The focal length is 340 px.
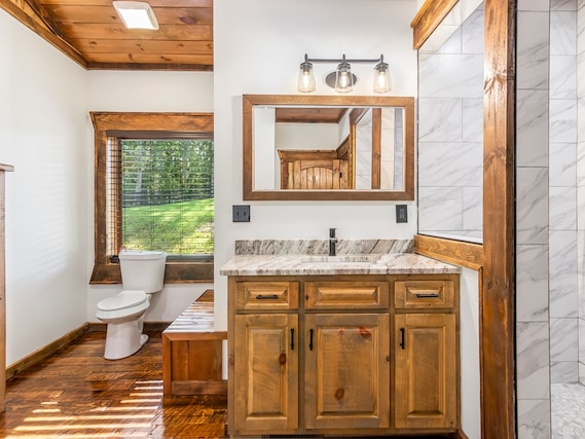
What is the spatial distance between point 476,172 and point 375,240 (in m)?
0.79

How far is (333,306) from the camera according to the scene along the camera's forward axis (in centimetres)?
167

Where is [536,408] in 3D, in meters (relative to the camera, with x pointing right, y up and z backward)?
(0.94, -0.73, -1.32)

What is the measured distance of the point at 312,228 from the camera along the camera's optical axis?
2231 millimetres

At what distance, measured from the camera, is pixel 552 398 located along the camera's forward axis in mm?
1997

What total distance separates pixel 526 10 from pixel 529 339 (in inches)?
49.8

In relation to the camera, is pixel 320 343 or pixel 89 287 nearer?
pixel 320 343

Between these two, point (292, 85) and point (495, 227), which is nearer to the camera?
point (495, 227)

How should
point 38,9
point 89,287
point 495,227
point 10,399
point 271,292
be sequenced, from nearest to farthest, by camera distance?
point 495,227
point 271,292
point 10,399
point 38,9
point 89,287

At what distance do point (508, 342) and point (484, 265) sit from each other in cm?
32

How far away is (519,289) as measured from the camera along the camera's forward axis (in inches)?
51.8

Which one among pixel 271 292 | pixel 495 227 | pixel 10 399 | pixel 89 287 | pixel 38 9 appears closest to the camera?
pixel 495 227

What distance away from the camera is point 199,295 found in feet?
11.0

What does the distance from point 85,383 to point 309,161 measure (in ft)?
6.97

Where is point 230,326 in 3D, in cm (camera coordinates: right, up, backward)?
(-30, -52, -166)

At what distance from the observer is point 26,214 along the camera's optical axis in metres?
2.56

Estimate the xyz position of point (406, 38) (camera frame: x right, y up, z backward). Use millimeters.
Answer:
(743, 1176, -2217)

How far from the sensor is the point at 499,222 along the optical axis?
53.2 inches

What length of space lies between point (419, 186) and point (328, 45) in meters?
1.09

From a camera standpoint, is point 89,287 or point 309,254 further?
point 89,287

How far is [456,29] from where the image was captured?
2.00 meters

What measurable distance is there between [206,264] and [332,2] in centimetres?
245

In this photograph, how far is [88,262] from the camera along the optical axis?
11.0 ft
